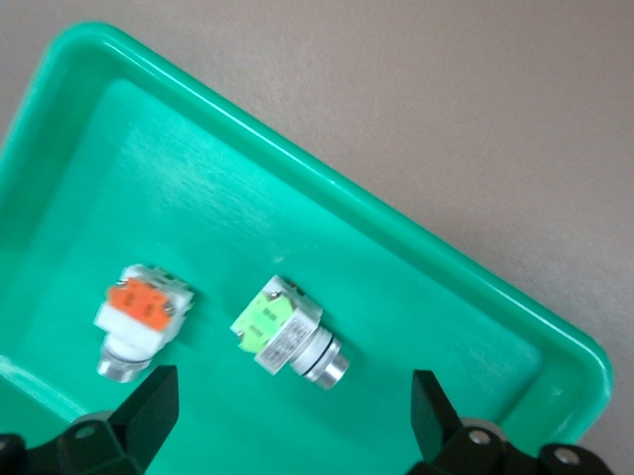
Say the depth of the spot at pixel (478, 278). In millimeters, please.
~193 millimeters
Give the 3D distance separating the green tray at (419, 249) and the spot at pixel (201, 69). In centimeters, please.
~15.3 centimeters
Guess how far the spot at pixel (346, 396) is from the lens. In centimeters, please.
~23.6 centimeters
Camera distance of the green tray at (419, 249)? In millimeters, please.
~198 millimeters
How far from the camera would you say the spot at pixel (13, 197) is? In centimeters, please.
~22.6 centimeters
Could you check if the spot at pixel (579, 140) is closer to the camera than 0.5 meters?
Yes
